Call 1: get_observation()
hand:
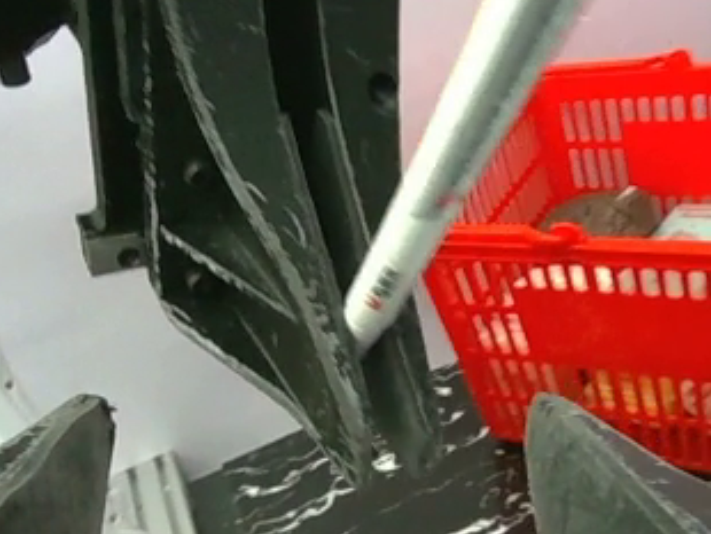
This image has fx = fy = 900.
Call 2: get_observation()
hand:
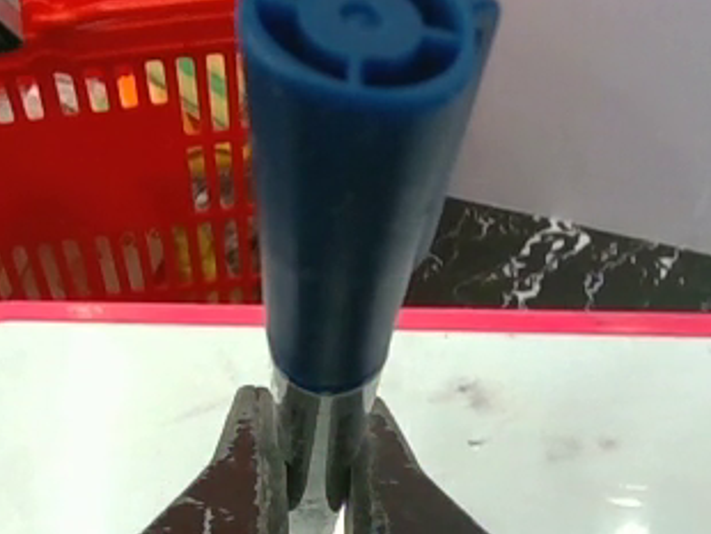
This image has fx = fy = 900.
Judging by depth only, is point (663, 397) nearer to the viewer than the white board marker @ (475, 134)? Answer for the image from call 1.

no

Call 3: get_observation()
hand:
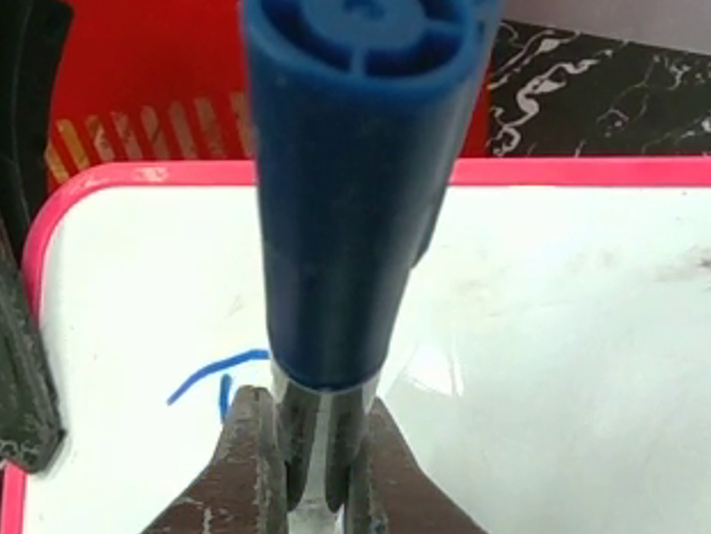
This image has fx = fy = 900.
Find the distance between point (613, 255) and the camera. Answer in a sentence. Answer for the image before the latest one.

Point (613, 255) sits 26.1 inches from the camera.

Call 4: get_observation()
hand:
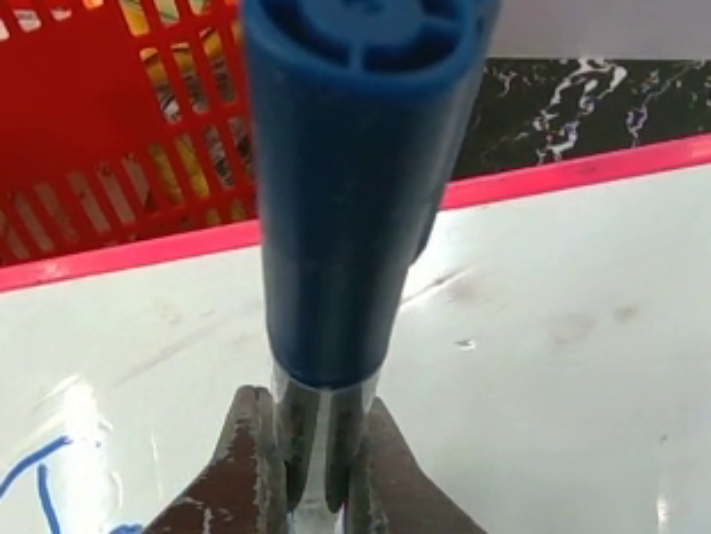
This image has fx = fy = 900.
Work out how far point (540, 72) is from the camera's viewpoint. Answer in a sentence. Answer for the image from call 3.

By my estimate, point (540, 72) is 25.3 inches from the camera.

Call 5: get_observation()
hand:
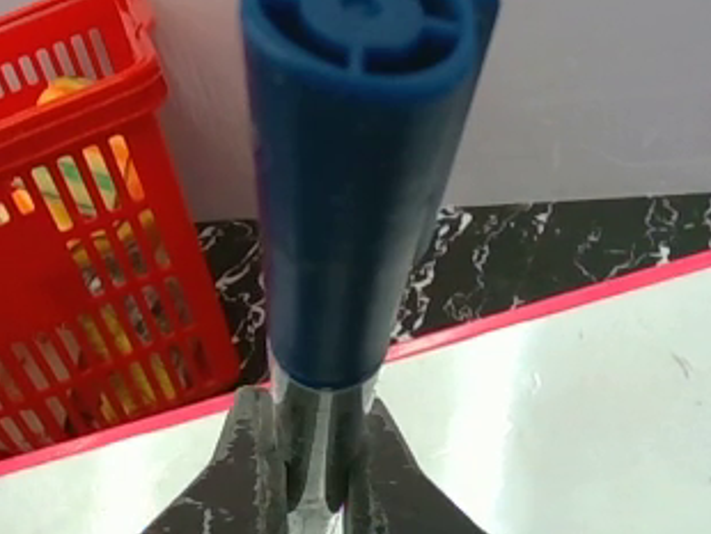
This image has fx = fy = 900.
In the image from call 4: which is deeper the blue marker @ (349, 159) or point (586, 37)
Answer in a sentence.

For the blue marker @ (349, 159) versus point (586, 37), the deeper object is point (586, 37).

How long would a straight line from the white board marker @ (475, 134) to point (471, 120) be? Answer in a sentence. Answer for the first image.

The actual distance between the white board marker @ (475, 134) and point (471, 120) is close to 0.1 inches.

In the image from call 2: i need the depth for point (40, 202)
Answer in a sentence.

The z-distance from the camera to point (40, 202) is 19.4 inches.

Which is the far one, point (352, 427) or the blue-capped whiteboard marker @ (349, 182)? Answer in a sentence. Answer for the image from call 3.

Of point (352, 427) and the blue-capped whiteboard marker @ (349, 182), the one farther from the camera is point (352, 427).

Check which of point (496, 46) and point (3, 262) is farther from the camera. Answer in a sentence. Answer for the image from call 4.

Checking point (496, 46) against point (3, 262), the farther from the camera turns out to be point (496, 46).

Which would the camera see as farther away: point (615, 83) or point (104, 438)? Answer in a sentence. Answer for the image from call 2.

When point (615, 83) and point (104, 438) are compared by camera distance, the farther is point (615, 83).

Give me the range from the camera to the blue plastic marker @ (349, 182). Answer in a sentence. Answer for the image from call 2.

The distance between the camera and the blue plastic marker @ (349, 182) comes out to 2.2 inches.

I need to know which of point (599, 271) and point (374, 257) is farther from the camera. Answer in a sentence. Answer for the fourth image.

As for point (599, 271) and point (374, 257), the farther away is point (599, 271).

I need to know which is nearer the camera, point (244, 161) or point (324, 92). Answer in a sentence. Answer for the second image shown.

Checking point (244, 161) against point (324, 92), the one with less depth is point (324, 92).

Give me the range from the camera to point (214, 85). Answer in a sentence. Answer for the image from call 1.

Point (214, 85) has a depth from the camera of 7.2 inches.

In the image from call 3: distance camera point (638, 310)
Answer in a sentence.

The depth at point (638, 310) is 7.0 inches.

